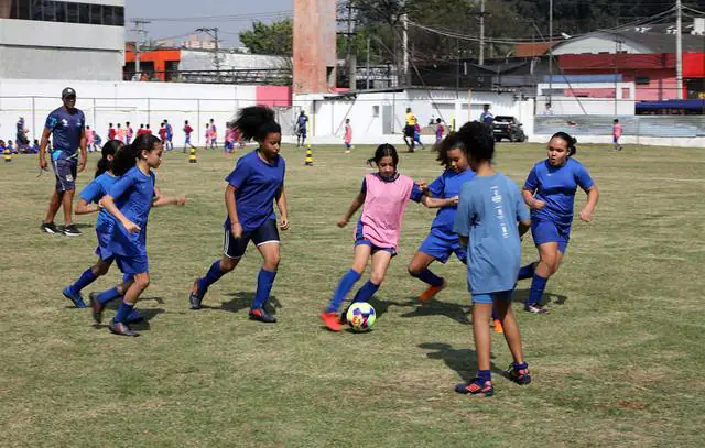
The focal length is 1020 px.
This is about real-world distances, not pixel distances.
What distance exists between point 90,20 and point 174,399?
6473 centimetres

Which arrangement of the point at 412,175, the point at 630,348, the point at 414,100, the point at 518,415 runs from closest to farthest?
1. the point at 518,415
2. the point at 630,348
3. the point at 412,175
4. the point at 414,100

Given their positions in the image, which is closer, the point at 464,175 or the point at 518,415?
the point at 518,415

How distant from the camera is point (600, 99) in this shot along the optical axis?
65375mm

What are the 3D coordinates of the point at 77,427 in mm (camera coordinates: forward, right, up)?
(6152, -1661, -1231)

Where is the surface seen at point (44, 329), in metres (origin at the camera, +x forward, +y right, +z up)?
(8.91, -2.70, -0.93)

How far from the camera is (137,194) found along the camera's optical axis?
28.4 feet

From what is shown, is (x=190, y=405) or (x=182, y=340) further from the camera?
(x=182, y=340)

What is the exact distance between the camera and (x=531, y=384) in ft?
23.6

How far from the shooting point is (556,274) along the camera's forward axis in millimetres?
12258

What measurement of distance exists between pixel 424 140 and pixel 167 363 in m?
50.0

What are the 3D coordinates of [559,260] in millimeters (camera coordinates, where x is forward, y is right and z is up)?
(9992, 2027, -357)

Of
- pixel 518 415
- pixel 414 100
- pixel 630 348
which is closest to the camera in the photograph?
pixel 518 415

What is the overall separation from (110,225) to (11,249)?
5446 millimetres

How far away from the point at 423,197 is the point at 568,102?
6061 centimetres

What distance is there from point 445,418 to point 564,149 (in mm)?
4164

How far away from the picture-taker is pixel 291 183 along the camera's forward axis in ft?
84.8

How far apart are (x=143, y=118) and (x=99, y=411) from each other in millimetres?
51764

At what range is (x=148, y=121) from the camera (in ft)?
187

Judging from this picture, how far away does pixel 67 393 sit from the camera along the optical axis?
6.90 meters

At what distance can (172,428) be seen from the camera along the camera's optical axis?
613 centimetres

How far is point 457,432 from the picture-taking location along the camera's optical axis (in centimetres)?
611
